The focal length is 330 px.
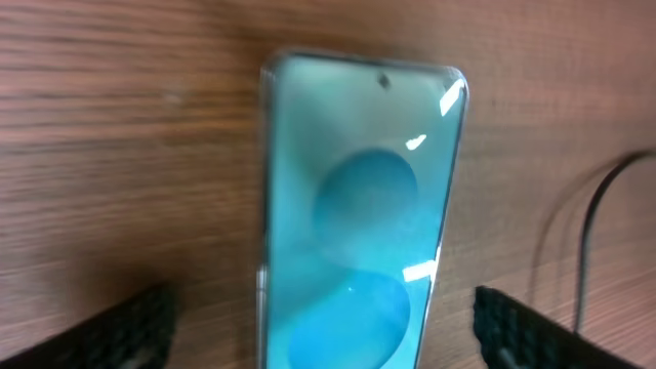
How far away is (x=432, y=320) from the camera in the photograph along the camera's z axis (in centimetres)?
15.4

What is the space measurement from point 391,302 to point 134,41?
11.7 cm

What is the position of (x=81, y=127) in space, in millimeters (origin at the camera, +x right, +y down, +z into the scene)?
(-59, -14, 79)

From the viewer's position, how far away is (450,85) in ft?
0.379

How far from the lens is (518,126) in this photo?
0.144m

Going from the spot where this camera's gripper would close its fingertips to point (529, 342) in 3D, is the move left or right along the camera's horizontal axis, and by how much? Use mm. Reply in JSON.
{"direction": "right", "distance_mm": 45}

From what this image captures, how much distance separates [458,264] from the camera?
0.152 meters

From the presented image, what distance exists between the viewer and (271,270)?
0.105 m

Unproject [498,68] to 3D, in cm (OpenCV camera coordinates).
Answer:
(6.7, -4.7, 13.1)

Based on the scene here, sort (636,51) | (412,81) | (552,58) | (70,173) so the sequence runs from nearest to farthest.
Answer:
1. (70,173)
2. (412,81)
3. (552,58)
4. (636,51)

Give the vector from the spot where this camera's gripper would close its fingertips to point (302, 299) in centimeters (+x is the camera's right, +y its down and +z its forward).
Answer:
(-0.8, 0.4, 1.5)

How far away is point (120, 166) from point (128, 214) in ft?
0.043

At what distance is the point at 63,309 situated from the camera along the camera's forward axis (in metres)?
0.087

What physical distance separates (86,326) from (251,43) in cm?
7.6

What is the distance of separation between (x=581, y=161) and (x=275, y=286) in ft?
0.562

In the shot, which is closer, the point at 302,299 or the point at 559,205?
the point at 302,299

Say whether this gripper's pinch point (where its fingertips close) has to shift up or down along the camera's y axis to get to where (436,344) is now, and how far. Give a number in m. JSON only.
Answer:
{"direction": "down", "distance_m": 0.044}

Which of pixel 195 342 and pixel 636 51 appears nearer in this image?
pixel 195 342

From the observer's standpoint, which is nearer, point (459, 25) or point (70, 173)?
point (70, 173)

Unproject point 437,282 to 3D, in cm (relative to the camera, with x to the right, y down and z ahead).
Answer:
(4.8, 4.3, 14.8)

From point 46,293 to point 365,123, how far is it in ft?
0.316

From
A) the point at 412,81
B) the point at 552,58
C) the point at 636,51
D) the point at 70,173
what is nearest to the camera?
the point at 70,173

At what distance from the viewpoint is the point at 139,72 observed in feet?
0.264

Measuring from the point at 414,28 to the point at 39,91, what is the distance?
10.4 cm

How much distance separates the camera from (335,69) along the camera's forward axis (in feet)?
0.304

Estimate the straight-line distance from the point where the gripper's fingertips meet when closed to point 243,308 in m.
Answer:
0.032

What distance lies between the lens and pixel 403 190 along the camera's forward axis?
4.50 inches
